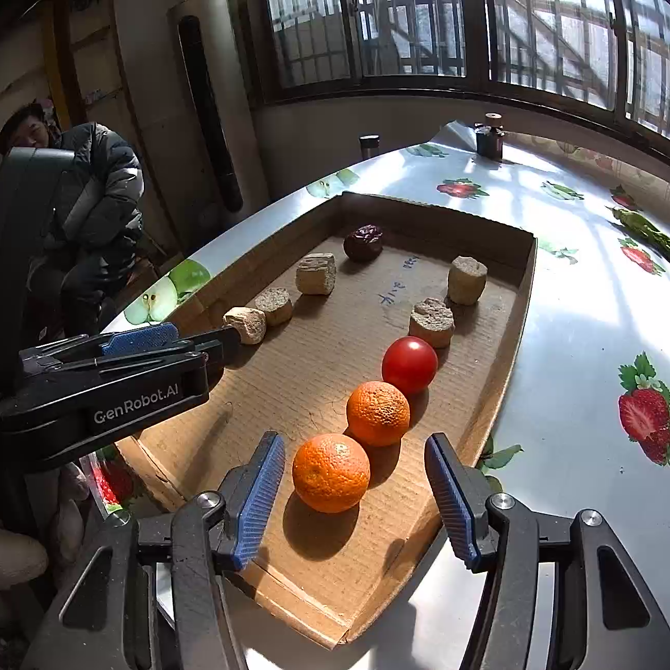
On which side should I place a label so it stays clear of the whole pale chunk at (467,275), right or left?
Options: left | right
left
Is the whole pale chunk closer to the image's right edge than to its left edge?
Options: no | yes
yes
